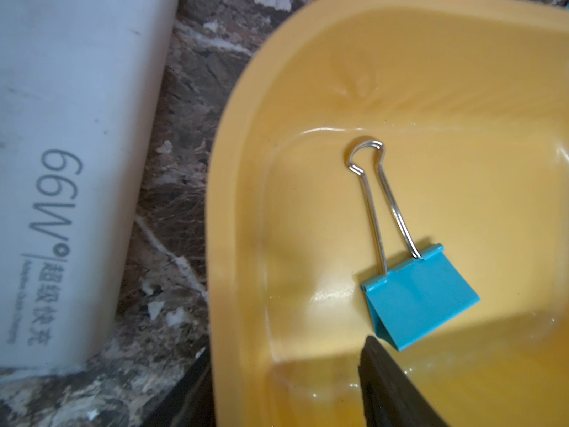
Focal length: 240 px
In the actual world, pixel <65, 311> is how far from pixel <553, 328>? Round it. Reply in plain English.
Just about 11 inches.
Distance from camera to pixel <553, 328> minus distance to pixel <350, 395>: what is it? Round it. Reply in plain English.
Estimated 1 inch.
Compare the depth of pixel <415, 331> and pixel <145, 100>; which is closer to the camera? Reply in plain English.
Pixel <145, 100> is the nearer one.
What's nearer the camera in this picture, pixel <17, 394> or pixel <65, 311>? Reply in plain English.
The closer one is pixel <65, 311>.
